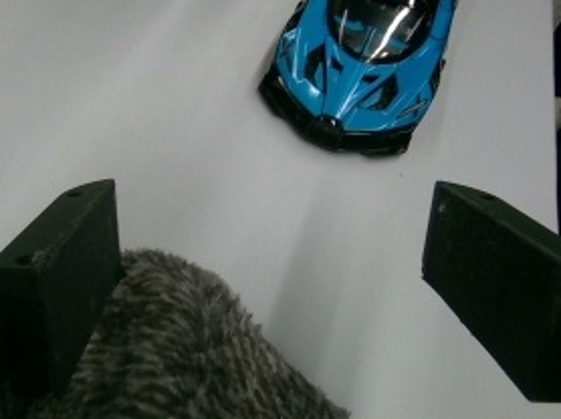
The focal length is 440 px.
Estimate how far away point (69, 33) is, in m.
0.198
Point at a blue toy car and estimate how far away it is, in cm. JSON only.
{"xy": [352, 79], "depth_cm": 17.4}
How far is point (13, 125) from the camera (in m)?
0.172
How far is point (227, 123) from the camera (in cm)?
18.3
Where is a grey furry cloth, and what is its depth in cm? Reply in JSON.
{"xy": [178, 361], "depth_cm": 9.0}
